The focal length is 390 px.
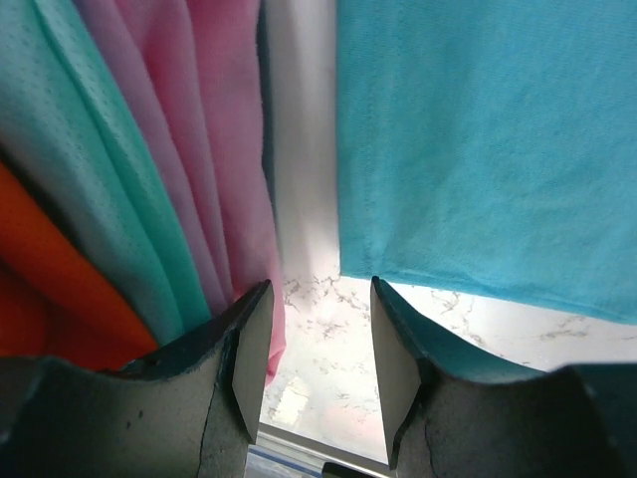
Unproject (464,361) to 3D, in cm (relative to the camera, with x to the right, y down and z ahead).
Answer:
(2.6, 2.3, 7.2)

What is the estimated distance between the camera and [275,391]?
0.299m

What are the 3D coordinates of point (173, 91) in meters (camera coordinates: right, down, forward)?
(-0.035, -0.035, 0.091)

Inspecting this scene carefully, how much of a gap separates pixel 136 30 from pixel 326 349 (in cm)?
18.7

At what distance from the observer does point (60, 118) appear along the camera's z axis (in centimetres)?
6.6

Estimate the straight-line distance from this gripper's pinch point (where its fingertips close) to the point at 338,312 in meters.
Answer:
0.054

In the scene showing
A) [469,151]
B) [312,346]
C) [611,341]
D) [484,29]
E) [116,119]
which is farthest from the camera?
[312,346]

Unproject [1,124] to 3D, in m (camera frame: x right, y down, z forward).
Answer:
(-0.054, -0.019, 0.064)

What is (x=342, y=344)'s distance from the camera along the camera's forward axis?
0.218 meters

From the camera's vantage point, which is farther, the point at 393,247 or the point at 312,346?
the point at 312,346

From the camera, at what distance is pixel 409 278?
159 millimetres

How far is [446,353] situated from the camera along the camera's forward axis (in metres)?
0.079

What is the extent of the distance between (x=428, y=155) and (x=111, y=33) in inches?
3.50

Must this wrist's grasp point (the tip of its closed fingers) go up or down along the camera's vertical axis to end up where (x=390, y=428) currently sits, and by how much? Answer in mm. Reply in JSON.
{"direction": "down", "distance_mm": 31}

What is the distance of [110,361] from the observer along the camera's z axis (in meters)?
0.092

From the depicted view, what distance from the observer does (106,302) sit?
8.6cm

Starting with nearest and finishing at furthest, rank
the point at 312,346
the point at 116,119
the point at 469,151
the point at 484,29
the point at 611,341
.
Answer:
the point at 116,119, the point at 484,29, the point at 469,151, the point at 611,341, the point at 312,346

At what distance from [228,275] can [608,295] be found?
131mm

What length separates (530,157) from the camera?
0.112 metres

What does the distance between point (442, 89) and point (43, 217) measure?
0.329ft

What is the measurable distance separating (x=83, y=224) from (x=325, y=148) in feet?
0.268

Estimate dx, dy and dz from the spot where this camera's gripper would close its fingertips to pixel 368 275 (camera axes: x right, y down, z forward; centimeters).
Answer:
(2.0, -0.4, 1.2)

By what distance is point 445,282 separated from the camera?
154 mm

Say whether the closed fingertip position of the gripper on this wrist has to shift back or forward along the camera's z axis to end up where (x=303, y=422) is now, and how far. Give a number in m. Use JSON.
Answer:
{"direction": "forward", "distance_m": 0.174}

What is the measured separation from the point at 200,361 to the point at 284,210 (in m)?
0.099

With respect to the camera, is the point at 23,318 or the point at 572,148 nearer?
the point at 23,318

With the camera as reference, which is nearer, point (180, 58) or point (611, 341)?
point (180, 58)
